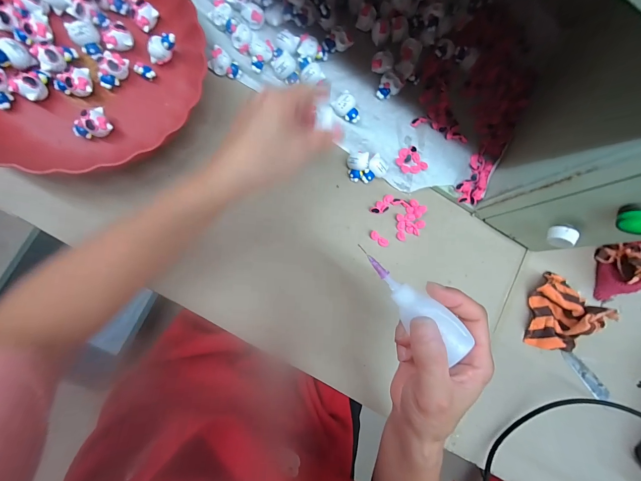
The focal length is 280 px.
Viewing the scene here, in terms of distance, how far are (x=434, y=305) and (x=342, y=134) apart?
233mm

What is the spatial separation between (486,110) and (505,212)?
0.14 meters

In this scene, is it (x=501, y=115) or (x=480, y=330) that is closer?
(x=480, y=330)

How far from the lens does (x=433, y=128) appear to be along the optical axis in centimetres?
35.3

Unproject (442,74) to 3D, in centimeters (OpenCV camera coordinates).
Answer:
(15.6, -21.2, 36.1)

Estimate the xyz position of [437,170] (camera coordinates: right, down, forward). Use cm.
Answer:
(14.6, -8.7, 35.1)

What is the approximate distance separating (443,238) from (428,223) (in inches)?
1.14

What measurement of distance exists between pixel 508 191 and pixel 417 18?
243 millimetres

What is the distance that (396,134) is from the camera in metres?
0.35

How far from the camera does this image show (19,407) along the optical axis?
0.572ft

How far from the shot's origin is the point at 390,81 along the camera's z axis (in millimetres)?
334

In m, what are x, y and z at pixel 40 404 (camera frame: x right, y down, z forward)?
(-0.186, 0.109, 0.187)

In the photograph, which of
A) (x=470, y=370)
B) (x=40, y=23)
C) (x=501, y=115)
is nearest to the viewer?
(x=470, y=370)

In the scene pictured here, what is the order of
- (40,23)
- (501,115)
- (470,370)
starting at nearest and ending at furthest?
(470,370) < (40,23) < (501,115)

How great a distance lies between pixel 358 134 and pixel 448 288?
0.732 feet

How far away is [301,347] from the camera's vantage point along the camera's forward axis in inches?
12.90

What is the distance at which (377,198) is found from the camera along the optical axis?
35.5 cm

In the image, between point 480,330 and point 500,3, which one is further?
point 500,3

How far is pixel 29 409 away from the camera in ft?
0.59

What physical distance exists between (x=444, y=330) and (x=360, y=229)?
177mm

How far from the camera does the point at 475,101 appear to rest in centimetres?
36.2

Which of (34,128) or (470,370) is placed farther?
(34,128)

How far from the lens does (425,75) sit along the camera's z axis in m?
0.35
